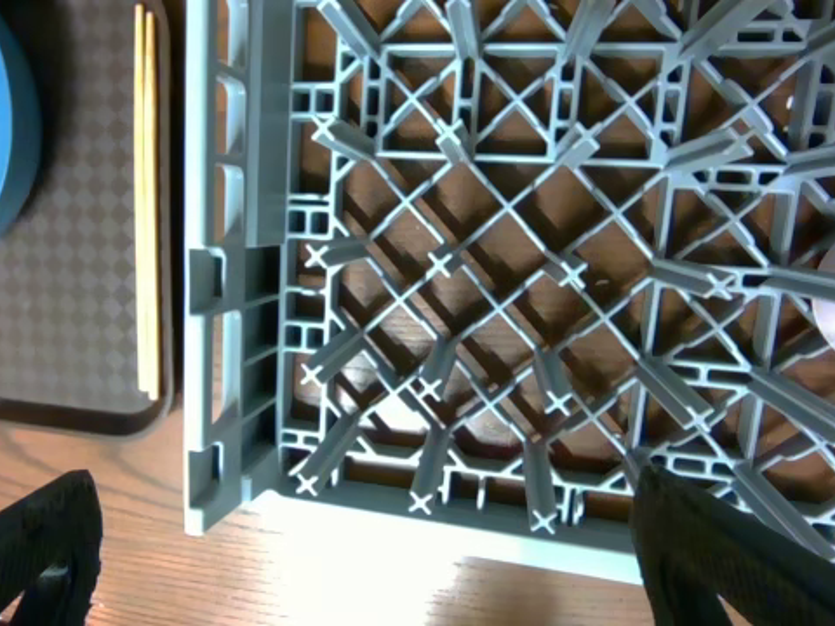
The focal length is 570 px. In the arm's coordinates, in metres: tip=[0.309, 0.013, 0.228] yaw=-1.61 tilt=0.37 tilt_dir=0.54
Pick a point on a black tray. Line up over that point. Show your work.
Black tray: pixel (35, 366)
Where the gripper would land: (459, 321)
Offset right in the picture ≈ -0.296 m
Offset up in the picture ≈ -0.042 m
Picture right, in the arm's axes = (cos(yaw), sin(yaw)) = (cos(-1.61), sin(-1.61)) = (-0.039, -0.999)
Picture up, in the arm's axes = (-sin(yaw), cos(yaw)) = (0.999, -0.039)
Move = offset right * picture right + offset up * picture up = -0.296 * (-0.039, -0.999) + (-0.042) * (0.999, -0.039) = (-0.030, 0.297) m
Goal = tip + move = (0.309, 0.013) + (-0.030, 0.297) = (0.279, 0.310) m
Length of the move = sqrt((-0.030)^2 + 0.297^2) = 0.299 m
Lined up already (within 0.02 m)? 0.299 >= 0.02, so no
